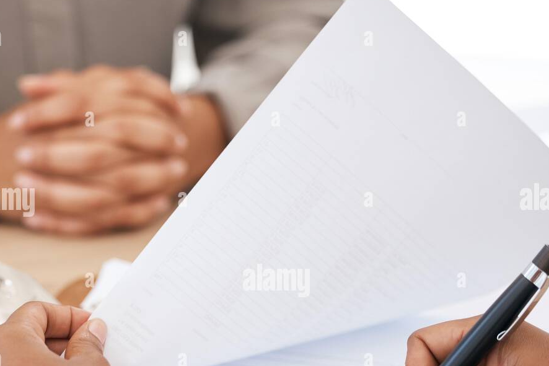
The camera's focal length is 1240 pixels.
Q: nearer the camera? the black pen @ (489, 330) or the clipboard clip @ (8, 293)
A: black pen
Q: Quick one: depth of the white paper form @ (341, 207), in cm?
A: 64.1
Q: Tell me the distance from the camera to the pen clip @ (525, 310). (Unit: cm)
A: 58.6
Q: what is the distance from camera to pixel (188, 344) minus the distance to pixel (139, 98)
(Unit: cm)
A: -29.8
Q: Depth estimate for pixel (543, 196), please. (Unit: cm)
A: 65.4
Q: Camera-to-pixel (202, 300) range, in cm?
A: 64.2
